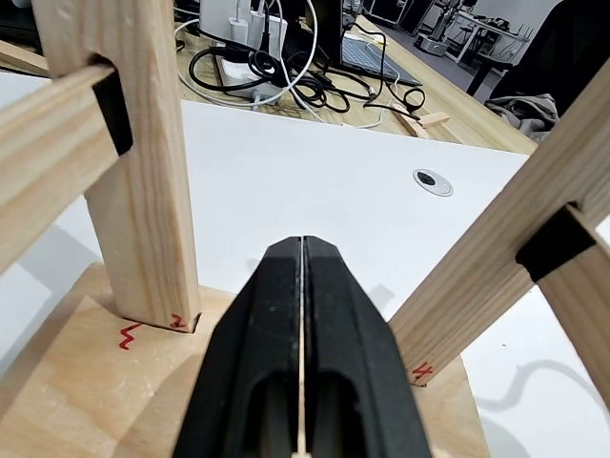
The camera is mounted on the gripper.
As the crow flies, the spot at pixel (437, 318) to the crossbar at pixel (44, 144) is 16 cm.
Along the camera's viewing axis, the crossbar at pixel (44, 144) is 7 cm out.
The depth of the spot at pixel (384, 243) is 28 cm.
